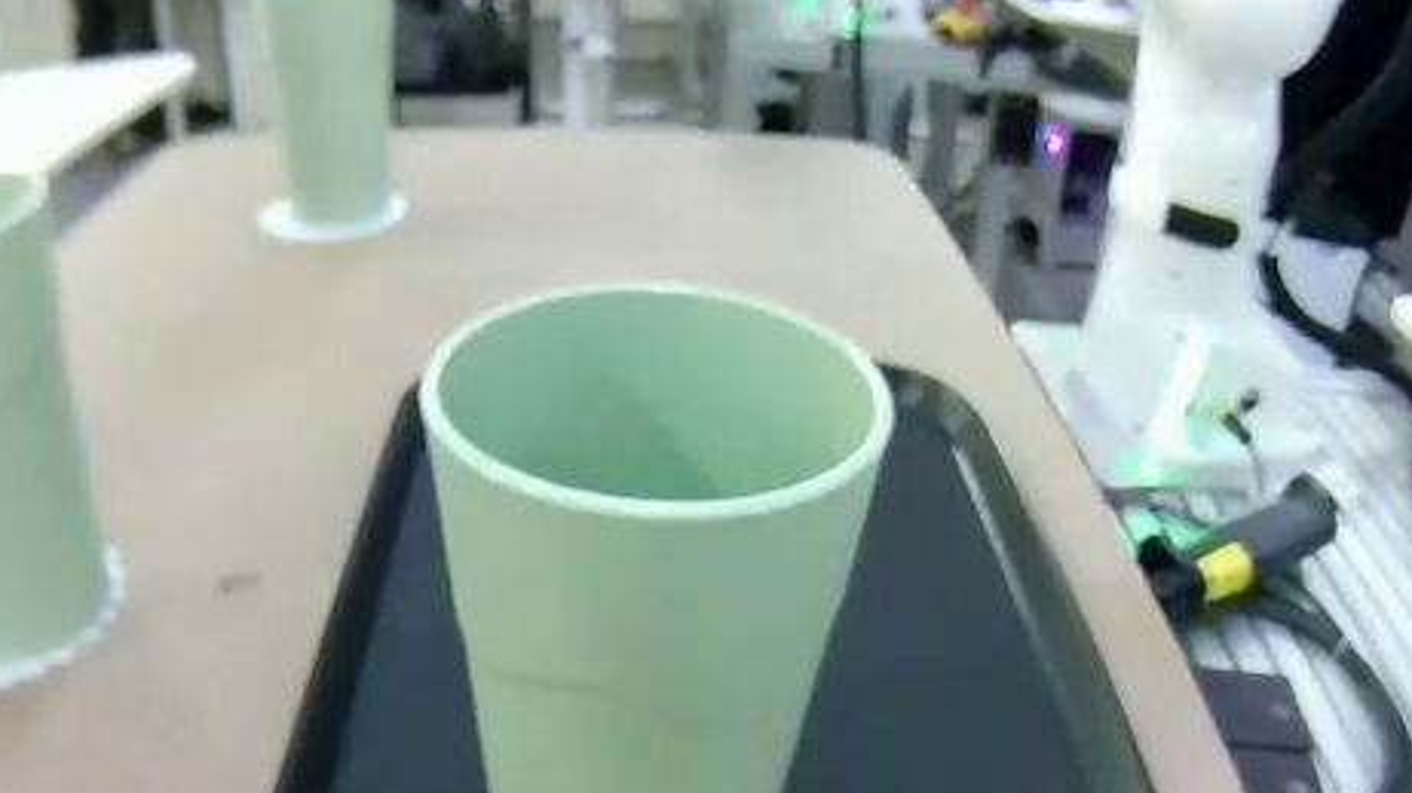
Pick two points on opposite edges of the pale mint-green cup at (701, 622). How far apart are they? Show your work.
Physical size ~ 7.2 cm
Endpoints: (470, 662), (841, 599)
Size in the image = sqrt((841 - 470)**2 + (662 - 599)**2) = 376 px
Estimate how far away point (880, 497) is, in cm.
44.4
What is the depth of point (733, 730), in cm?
20.5
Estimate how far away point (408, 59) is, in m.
2.72
